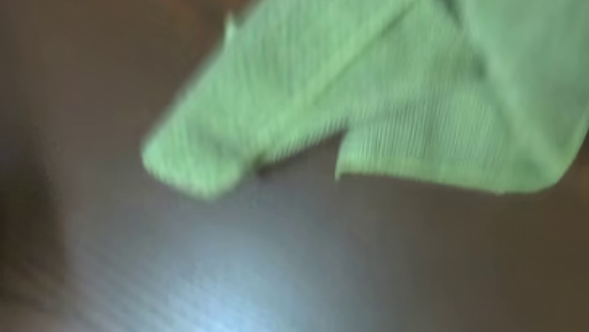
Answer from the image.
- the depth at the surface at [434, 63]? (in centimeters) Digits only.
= 25.5
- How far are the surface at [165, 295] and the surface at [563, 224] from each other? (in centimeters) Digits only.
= 20.9
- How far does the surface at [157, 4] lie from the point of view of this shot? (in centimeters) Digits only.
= 30.1
